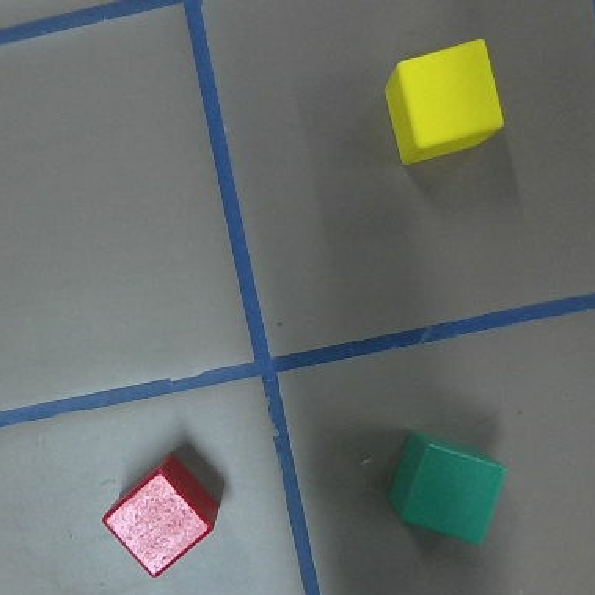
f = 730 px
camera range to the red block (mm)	426
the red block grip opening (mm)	60
